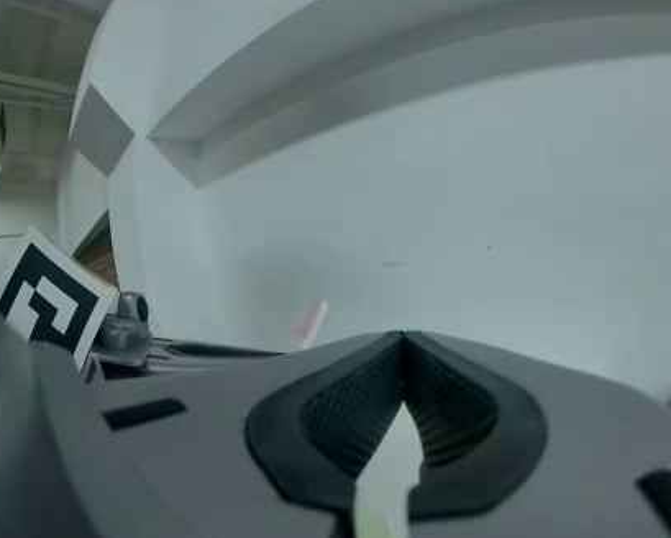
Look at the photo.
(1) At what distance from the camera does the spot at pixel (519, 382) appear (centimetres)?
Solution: 6.0cm or so.
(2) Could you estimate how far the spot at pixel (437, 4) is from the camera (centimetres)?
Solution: 23.9cm.
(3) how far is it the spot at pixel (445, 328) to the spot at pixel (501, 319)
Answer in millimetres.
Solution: It comes to 103mm.
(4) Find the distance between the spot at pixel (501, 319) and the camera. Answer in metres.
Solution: I'd say 0.371m.
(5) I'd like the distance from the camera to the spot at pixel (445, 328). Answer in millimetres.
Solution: Depth: 429mm.
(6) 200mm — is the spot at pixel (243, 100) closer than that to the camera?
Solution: no
